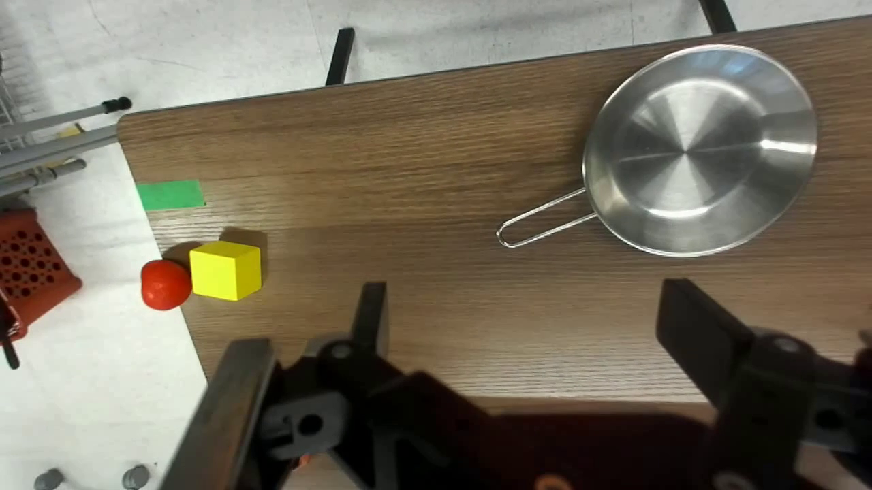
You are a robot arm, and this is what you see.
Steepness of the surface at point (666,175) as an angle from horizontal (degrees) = 2 degrees
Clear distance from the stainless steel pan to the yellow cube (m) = 0.200 m
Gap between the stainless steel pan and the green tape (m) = 0.246 m
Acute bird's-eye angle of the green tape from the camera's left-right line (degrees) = 6 degrees
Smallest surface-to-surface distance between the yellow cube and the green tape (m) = 0.030 m
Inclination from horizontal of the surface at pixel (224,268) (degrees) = 2 degrees
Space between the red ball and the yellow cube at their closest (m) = 0.016 m
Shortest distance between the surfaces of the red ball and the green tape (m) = 0.041 m
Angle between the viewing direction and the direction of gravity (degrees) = 24 degrees
